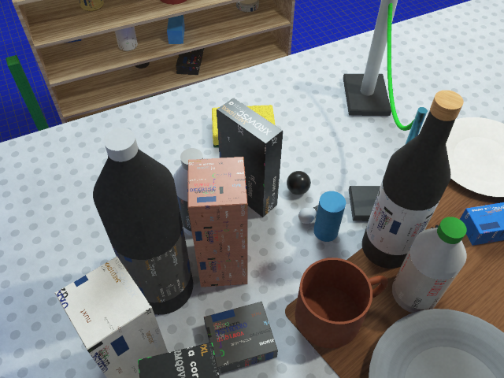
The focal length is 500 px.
- Estimate the camera's range to the ball at pixel <298, 183>.
- 802 mm
- Does the bulb at pixel <308, 214> sit beyond the 1000 mm mark from the camera?
- no
- Distance between the spot at <378, 95> and the spot at <465, 122> please
- 164 mm
- How far is the bulb at pixel <308, 214> to the spot at <244, 252>?
- 161 mm
- Of the two, the spot at <465, 122> and the spot at <244, 252>, which one is farther back?
- the spot at <465, 122>
- Which of the box at pixel <241, 337> and the spot at <132, 220> is at the front, depth-wise?
- the spot at <132, 220>
